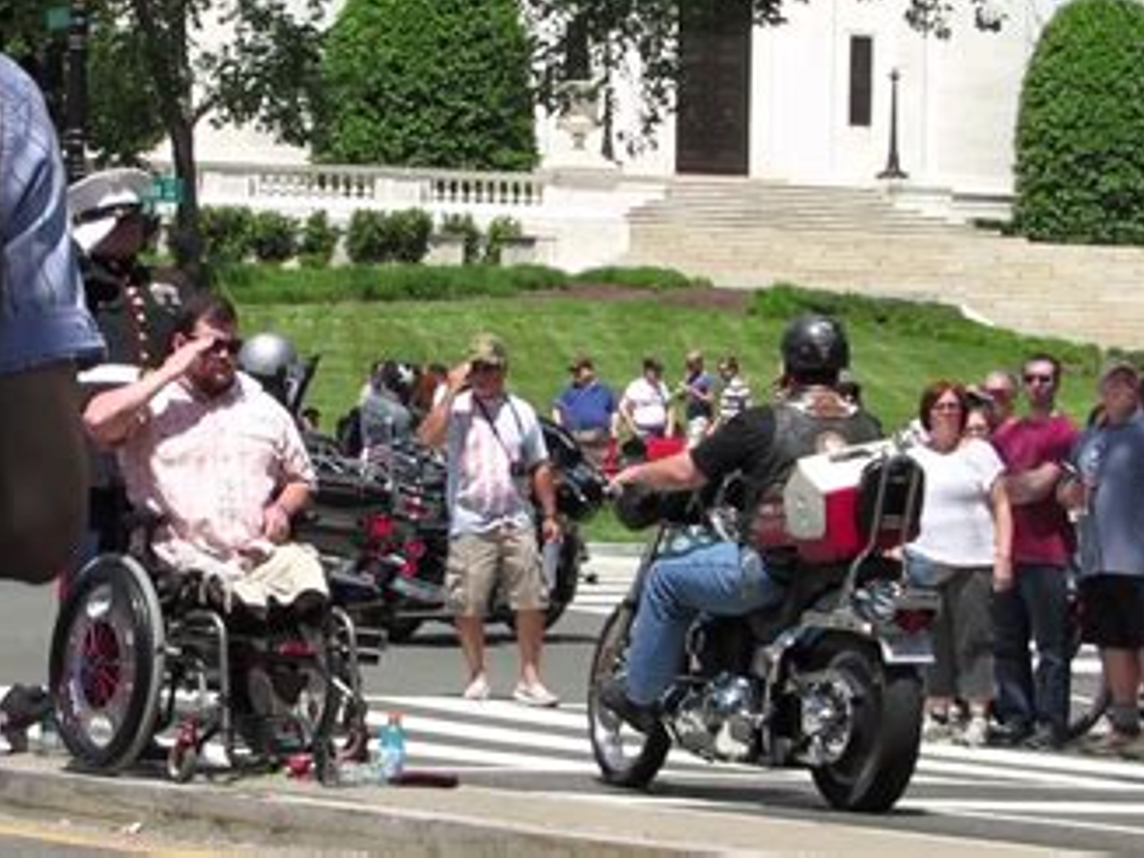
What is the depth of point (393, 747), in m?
13.648
